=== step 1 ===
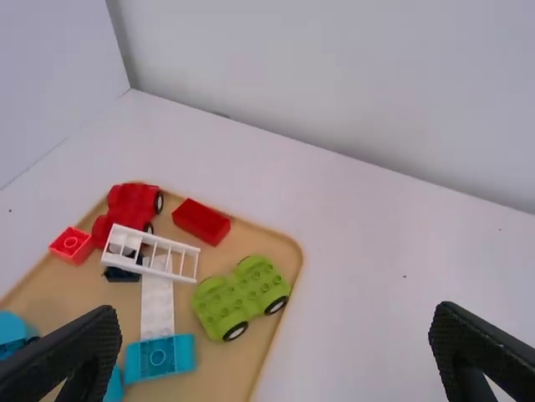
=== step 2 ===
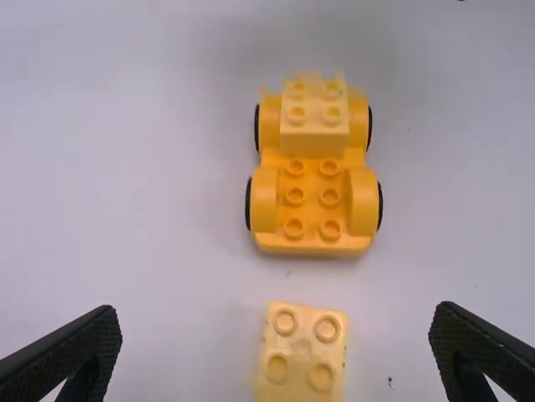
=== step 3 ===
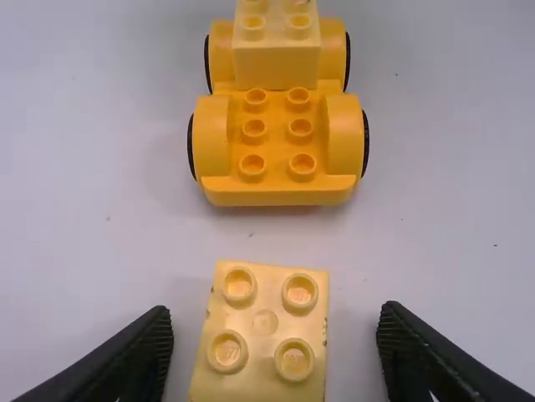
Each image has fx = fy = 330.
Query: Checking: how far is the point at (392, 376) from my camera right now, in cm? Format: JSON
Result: {"result_cm": 8.5}
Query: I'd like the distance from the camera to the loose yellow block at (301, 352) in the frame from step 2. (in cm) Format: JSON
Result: {"result_cm": 12.0}
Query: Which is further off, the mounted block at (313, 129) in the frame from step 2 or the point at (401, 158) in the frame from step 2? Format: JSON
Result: {"result": "point at (401, 158) in the frame from step 2"}
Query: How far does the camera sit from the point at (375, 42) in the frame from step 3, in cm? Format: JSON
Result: {"result_cm": 17.8}
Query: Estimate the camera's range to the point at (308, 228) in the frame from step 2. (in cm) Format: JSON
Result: {"result_cm": 14.4}
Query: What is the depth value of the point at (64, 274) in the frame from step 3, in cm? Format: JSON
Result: {"result_cm": 11.1}
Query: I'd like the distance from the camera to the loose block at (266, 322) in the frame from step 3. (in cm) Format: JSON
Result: {"result_cm": 8.2}
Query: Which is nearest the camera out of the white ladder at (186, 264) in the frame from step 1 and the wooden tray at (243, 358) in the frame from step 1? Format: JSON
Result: {"result": "wooden tray"}
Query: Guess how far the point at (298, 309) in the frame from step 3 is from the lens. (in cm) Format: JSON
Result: {"result_cm": 8.3}
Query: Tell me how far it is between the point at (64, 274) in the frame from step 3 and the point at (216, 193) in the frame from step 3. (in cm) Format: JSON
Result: {"result_cm": 6.0}
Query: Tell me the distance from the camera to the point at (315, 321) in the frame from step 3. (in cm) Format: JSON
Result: {"result_cm": 8.3}
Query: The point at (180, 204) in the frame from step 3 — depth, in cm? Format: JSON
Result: {"result_cm": 12.5}
